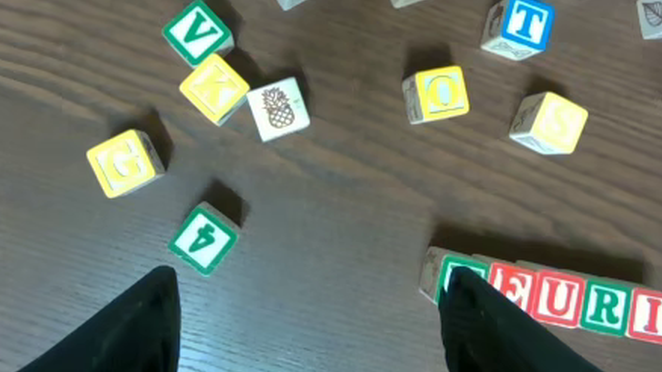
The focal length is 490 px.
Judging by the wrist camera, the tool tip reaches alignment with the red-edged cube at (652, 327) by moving down.
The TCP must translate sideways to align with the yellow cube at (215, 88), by five centimetres to the left.
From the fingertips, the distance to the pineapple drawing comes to twenty centimetres.
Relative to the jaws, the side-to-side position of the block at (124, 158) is ten centimetres to the left.
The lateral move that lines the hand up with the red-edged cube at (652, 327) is twenty-one centimetres to the right.
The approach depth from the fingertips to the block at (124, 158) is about seventeen centimetres.
